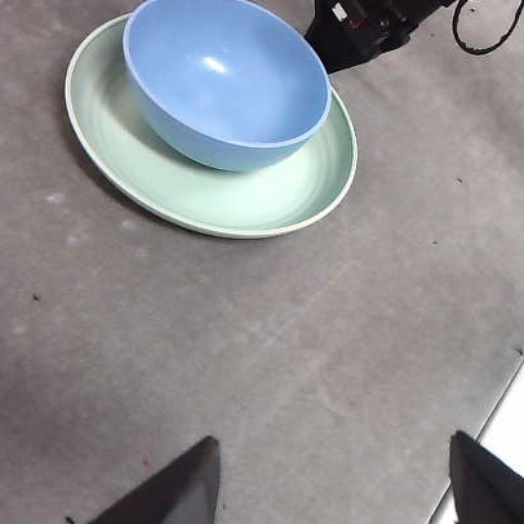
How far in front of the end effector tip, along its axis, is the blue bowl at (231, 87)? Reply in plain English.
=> It's 37.3 cm.
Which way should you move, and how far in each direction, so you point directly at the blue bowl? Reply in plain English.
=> Just 8.1 cm to the left and 7.4 cm up.
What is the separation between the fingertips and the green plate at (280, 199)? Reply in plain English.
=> The green plate is 32.1 cm away.
